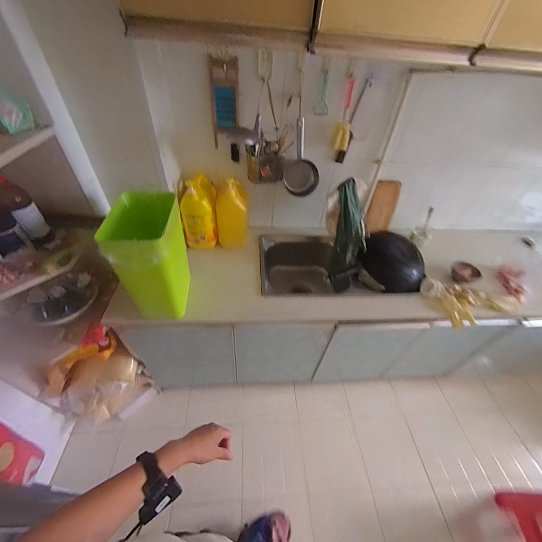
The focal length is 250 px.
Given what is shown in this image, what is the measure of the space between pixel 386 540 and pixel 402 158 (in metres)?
1.657

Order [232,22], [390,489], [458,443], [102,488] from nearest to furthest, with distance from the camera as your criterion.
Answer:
[102,488]
[232,22]
[390,489]
[458,443]

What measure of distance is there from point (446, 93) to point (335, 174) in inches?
18.22

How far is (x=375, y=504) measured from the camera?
115.2 cm

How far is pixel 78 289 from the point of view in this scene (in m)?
0.833

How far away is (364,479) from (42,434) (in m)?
1.481

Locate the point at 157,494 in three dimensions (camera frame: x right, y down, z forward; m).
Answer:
(-0.198, 0.390, 0.434)

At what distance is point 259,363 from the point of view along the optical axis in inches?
48.23

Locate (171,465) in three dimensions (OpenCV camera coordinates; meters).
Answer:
(-0.184, 0.361, 0.461)

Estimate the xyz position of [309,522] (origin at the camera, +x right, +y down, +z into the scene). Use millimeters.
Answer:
(167, 1080, 1068)

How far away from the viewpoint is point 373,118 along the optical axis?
94.8 centimetres

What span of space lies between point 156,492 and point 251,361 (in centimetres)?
78.5

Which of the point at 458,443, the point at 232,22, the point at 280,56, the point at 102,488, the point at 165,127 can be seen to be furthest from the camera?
the point at 458,443

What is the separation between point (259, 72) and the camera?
32.63 inches

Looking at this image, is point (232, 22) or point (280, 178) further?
point (280, 178)

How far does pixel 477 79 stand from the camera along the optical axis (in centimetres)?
88.9

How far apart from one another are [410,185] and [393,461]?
136.7 cm

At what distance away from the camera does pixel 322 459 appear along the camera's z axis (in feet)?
3.988

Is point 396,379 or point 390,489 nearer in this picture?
point 390,489

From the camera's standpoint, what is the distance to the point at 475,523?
3.619 ft

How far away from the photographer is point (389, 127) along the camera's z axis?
97.1cm

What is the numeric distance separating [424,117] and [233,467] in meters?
1.739

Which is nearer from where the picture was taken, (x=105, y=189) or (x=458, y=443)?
(x=105, y=189)
